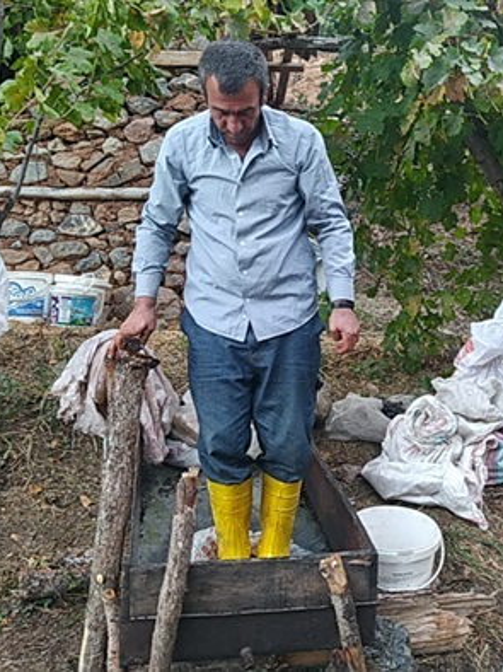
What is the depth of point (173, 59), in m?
6.94
